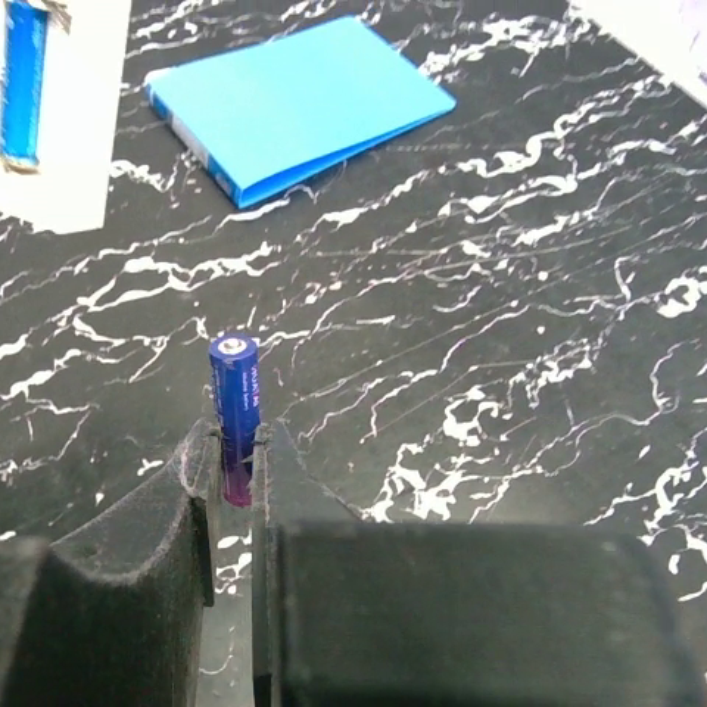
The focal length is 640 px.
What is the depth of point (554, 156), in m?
0.532
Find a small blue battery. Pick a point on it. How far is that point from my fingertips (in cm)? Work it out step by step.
Where the fingertips would meet: at (238, 435), depth ≈ 14.9 cm
Small blue battery: at (233, 349), depth ≈ 13.4 cm
Forward = object depth − fingertip depth = 13.4 − 14.9 = -1.5 cm
Right of the fingertips ≈ 0.0 cm
Down from the fingertips ≈ -2.0 cm
Total distance = √(forward² + right² + down²) = √((-1.5)² + 0.0² + (-2.0)²) = 2.5 cm
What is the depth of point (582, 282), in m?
0.465
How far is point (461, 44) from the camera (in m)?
0.611
